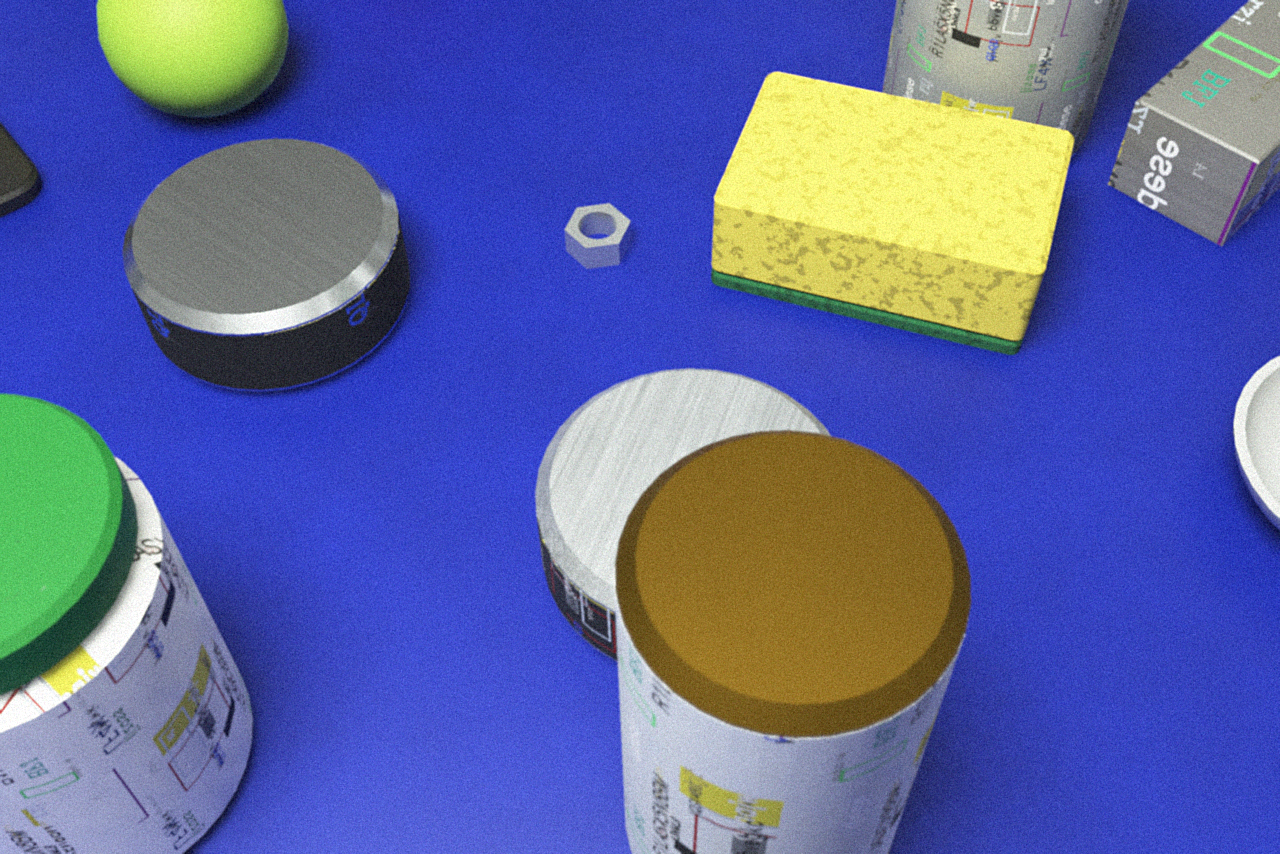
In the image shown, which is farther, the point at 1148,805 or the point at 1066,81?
the point at 1066,81

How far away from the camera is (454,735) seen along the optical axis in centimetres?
37.0

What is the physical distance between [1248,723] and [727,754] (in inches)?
7.33

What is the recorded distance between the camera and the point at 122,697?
0.961 feet

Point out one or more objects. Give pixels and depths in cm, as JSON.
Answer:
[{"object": "can", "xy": [782, 646], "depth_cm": 24.8}, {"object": "sponge", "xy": [890, 211], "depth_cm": 43.1}]

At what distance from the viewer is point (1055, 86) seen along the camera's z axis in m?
0.459

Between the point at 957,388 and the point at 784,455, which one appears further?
the point at 957,388

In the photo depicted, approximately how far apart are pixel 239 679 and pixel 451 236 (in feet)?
0.594

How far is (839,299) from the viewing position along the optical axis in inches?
17.78

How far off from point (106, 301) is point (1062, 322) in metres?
0.312

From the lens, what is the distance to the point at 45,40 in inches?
21.62

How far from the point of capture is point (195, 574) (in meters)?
0.401

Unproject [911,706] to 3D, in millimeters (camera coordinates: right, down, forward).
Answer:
(47, 49, 247)

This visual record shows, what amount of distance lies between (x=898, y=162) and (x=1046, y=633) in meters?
0.154

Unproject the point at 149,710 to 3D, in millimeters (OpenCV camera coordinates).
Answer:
(-105, 61, 304)

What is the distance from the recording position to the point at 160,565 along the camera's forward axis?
0.975 feet

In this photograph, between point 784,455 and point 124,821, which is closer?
point 784,455

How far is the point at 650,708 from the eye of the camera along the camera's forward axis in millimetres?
263
